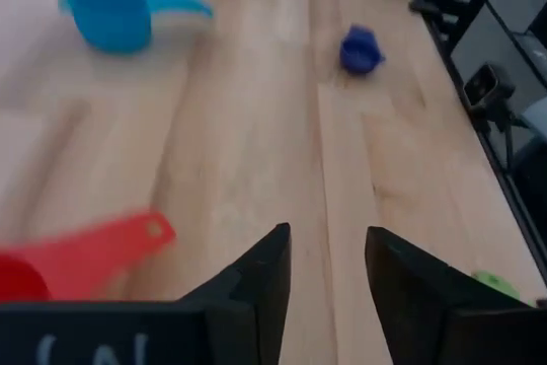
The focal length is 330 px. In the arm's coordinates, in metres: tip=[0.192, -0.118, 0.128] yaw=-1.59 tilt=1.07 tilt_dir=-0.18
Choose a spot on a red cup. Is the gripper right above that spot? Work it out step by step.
Red cup: at (37, 266)
Going straight down, the gripper lands at: (263, 346)
Offset right in the image: about -0.123 m
Offset up in the image: about 0.018 m
Image right, in the arm's axes = (cos(yaw), sin(yaw)) = (cos(-1.59), sin(-1.59)) = (-0.019, -1.000)
Image up, in the arm's axes = (-sin(yaw), cos(yaw)) = (1.000, -0.019)
Move = offset right * image right + offset up * image up = -0.123 * (-0.019, -1.000) + 0.018 * (1.000, -0.019) = (0.020, 0.123) m
New position = tip + move = (0.192, -0.118) + (0.020, 0.123) = (0.212, 0.005) m
Length of the move = sqrt(0.020^2 + 0.123^2) = 0.125 m
Lined up (within 0.02 m)? 0.125 >= 0.02, so no
